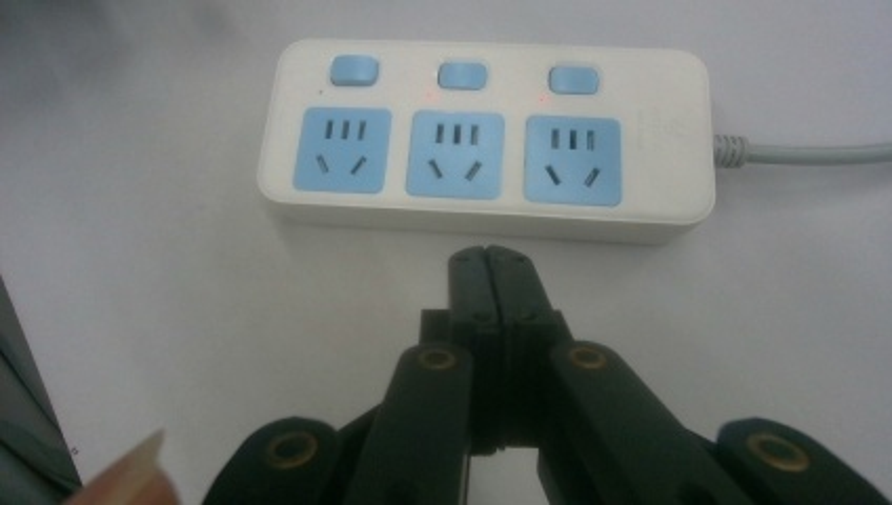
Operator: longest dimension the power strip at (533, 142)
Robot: Best guess, 163 millimeters.
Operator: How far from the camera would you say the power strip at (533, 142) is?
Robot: About 166 millimeters from the camera.
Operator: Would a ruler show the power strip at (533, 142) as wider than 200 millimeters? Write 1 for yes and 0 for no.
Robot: 0
